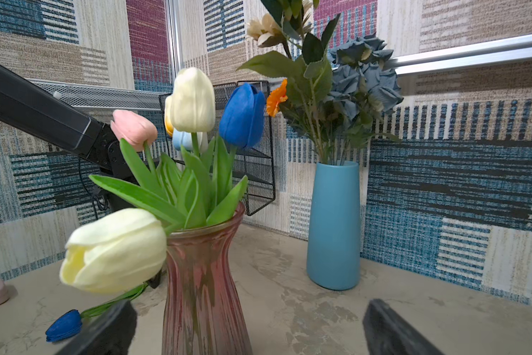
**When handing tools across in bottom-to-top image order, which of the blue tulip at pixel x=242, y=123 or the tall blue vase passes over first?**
the tall blue vase

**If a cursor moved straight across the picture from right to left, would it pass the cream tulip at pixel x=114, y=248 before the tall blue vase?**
no

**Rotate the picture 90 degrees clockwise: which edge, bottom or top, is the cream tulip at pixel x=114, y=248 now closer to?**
top

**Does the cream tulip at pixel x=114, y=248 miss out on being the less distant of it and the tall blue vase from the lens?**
no

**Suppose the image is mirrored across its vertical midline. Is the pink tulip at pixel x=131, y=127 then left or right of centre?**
right

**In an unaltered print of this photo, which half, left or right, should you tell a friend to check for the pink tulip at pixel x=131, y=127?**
left

